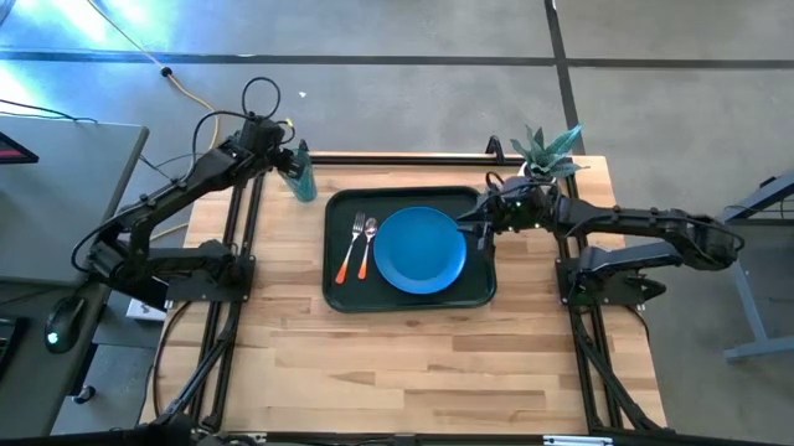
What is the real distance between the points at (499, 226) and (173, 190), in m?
0.651
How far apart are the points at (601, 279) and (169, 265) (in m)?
0.927
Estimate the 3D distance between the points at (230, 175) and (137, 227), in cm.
18.4
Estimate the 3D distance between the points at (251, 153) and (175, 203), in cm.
17.2
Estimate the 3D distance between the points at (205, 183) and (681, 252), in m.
0.877
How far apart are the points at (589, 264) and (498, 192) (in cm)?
26.2
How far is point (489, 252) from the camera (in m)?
0.845
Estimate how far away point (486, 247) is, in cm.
84.4
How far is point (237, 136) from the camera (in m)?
0.919
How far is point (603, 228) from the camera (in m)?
0.757
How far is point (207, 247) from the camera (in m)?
0.905
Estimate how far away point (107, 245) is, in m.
0.674
